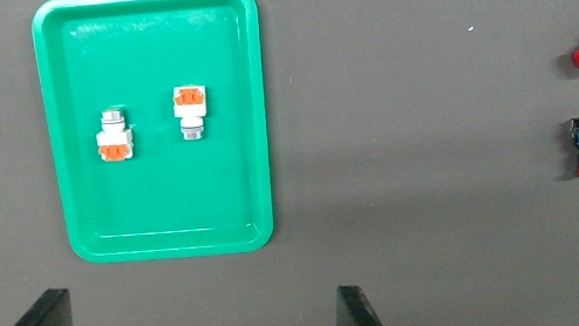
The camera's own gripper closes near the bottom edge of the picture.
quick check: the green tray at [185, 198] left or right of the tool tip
Left
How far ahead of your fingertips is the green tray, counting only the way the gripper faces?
About 43.2 centimeters
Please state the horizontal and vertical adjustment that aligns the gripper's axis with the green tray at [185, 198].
Left 5.5 centimeters, down 4.6 centimeters
